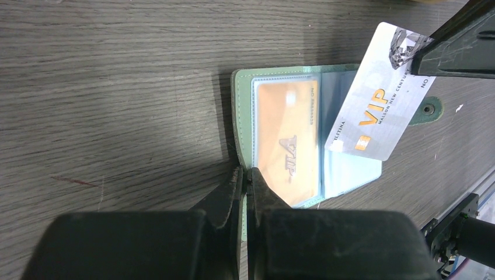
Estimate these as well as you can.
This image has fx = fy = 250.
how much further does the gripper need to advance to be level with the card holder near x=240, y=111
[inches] 0.7in
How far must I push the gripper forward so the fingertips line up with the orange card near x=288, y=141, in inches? 0.8in
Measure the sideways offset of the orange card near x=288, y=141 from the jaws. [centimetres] 2.8cm to the right
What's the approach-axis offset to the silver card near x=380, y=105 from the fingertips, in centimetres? 4.1cm
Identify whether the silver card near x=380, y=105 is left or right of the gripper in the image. Right
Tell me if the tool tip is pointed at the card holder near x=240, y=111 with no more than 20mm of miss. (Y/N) N
